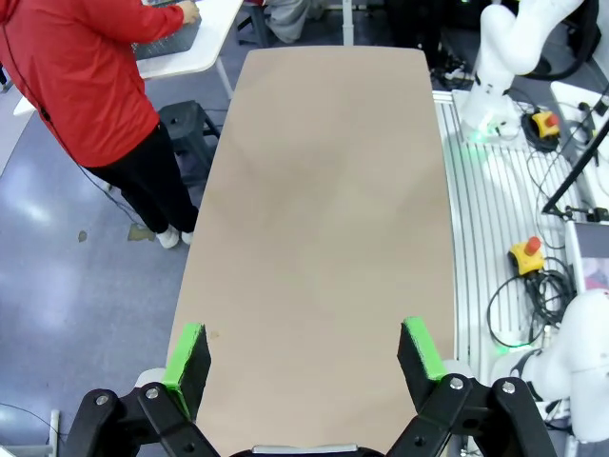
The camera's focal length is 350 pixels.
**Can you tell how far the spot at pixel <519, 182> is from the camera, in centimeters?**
Roughly 91.5 centimeters.

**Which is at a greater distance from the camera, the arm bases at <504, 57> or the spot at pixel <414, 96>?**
The spot at pixel <414, 96>.

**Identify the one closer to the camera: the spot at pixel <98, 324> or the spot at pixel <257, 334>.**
The spot at pixel <257, 334>.

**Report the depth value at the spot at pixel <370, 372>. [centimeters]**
Roughly 63.0 centimeters.

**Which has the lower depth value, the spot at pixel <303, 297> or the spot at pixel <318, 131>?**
The spot at pixel <303, 297>.

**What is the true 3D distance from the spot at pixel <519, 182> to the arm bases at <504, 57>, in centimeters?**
Roughly 39.6 centimeters.

